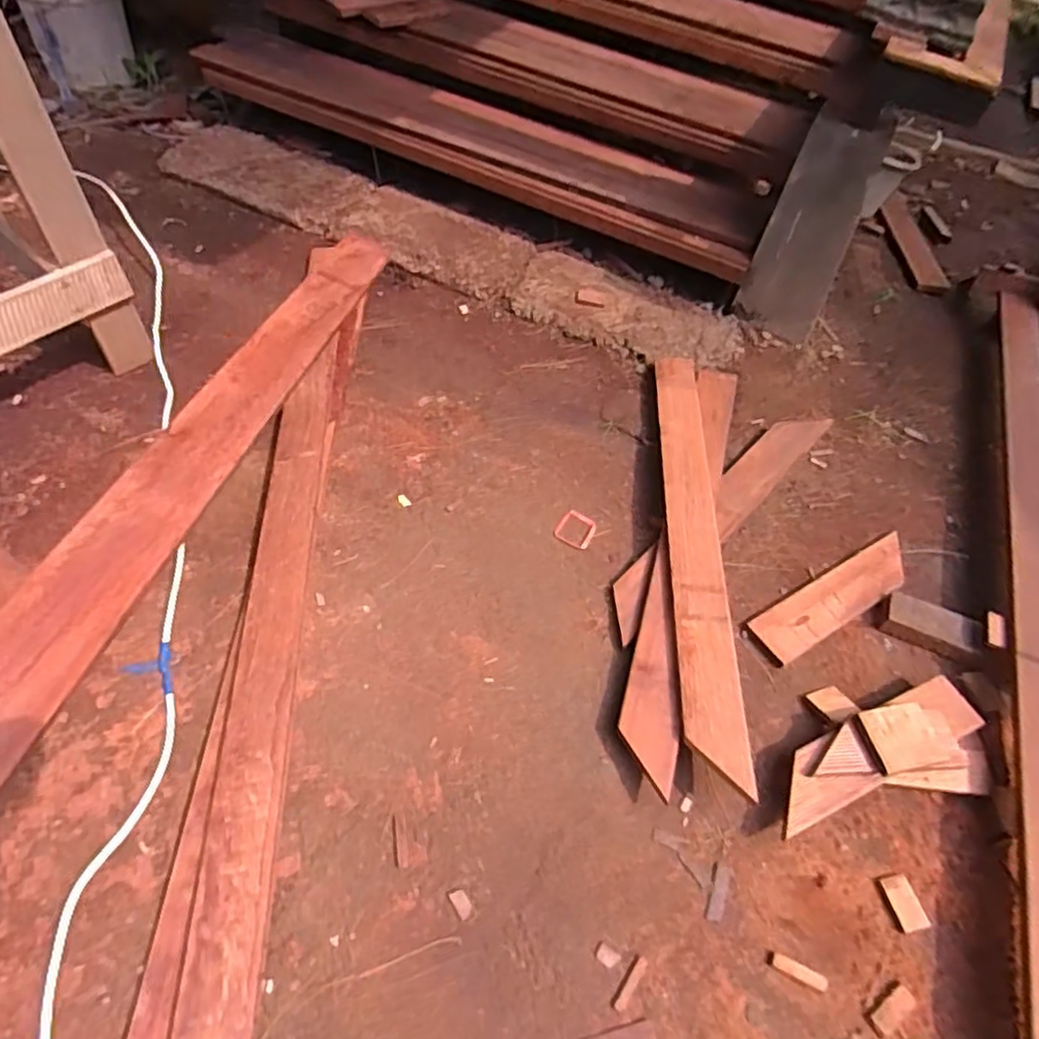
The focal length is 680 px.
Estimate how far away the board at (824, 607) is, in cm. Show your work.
Edges: (759, 645), (902, 556)
True span ≈ 29.4 cm
Span in the image = √((902 − 759)² + (645 − 556)²) = 168 px
Distance from the camera = focal length × true span ÷ span in the image = 680 × 29.4 ÷ 168 = 119.0 cm
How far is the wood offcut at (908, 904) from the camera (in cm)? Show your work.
Edges: (889, 875), (919, 931)
True span ≈ 8.5 cm
Span in the image = √((919 − 889)² + (931 − 875)²) = 64 px
Distance from the camera = focal length × true span ÷ span in the image = 680 × 8.5 ÷ 64 = 90.3 cm
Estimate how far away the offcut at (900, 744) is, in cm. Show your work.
Edges: (868, 740), (955, 740)
True span ≈ 12.4 cm
Span in the image = 955 − 868 = 87 px
Distance from the camera = focal length × true span ÷ span in the image = 680 × 12.4 ÷ 87 = 96.9 cm
